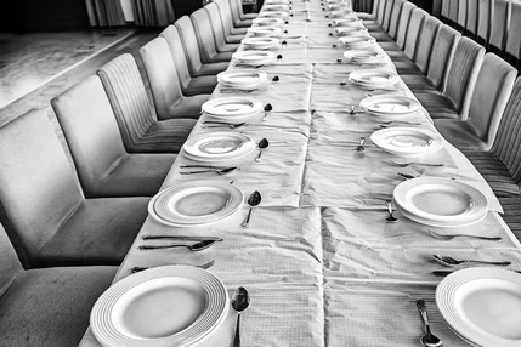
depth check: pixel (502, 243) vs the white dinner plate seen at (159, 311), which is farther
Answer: pixel (502, 243)
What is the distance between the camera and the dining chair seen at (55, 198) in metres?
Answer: 1.95
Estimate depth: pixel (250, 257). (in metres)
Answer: 1.37
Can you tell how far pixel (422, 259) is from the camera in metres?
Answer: 1.36
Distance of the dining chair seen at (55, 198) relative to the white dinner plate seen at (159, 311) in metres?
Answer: 0.94
